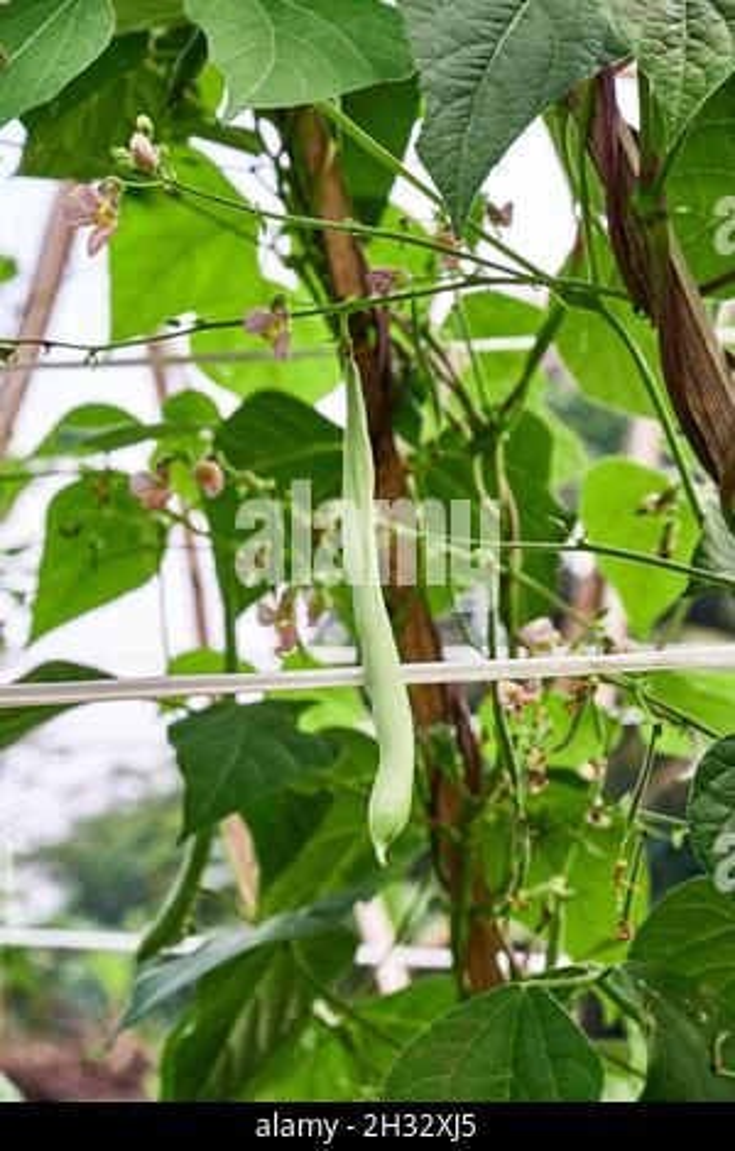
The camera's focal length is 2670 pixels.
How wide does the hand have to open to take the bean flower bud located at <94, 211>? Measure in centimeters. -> about 1.5 centimeters
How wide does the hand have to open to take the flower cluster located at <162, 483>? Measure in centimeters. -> about 1.4 centimeters
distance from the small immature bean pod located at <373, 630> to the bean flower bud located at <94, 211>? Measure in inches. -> about 5.4 inches
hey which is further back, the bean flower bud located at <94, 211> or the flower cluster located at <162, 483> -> the flower cluster
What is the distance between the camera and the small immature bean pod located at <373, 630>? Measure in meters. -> about 0.639 meters
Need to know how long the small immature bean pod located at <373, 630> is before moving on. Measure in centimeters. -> about 12.1 centimeters
